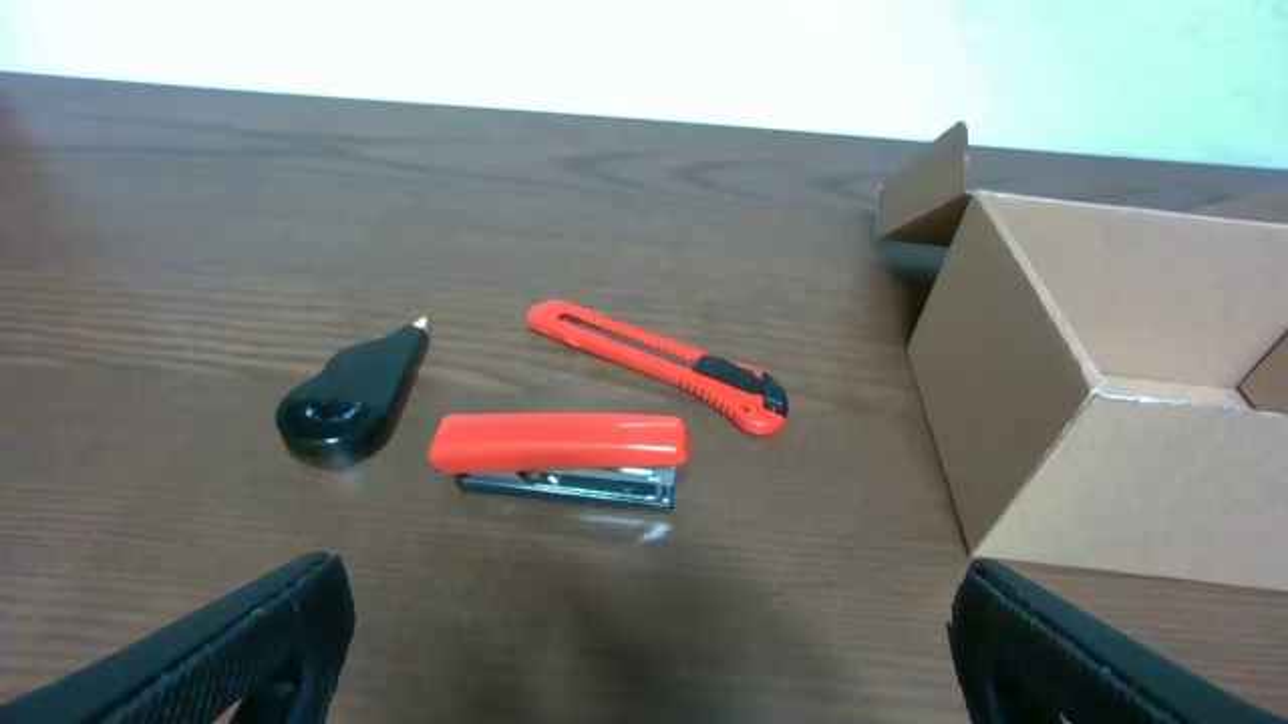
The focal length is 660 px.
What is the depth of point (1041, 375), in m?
0.231
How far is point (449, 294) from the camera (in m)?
0.377
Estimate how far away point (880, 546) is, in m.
0.273
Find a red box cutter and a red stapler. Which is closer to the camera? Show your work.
Red box cutter: pixel (731, 385), depth ≈ 32.0 cm
Red stapler: pixel (556, 455), depth ≈ 25.7 cm
Comparison: 25.7 < 32.0
Answer: red stapler
